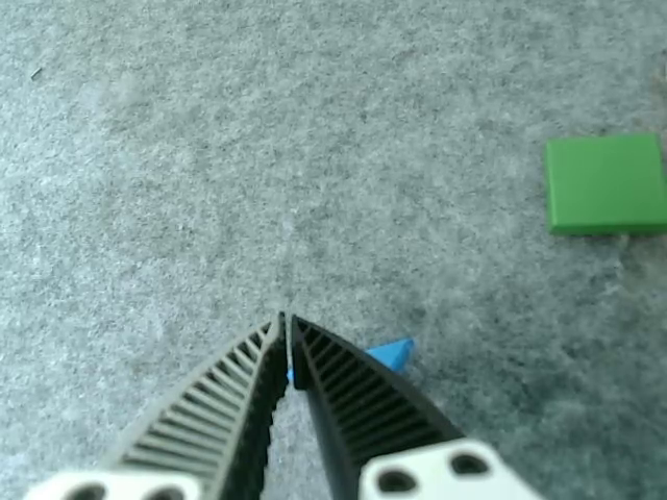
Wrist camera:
camera range to pixel (662,103) = 0.172 meters.
sensor-to-pixel (187,297) distance = 0.204 meters.
depth to pixel (642,440) = 0.142 meters.
depth at pixel (640,111) = 0.174 meters.
depth to pixel (16,221) = 0.249 meters.
camera-nearest of pixel (206,463) and pixel (371,159) = Pixel (206,463).
Distance (pixel (662,103), pixel (640,111)) = 0.008 meters.
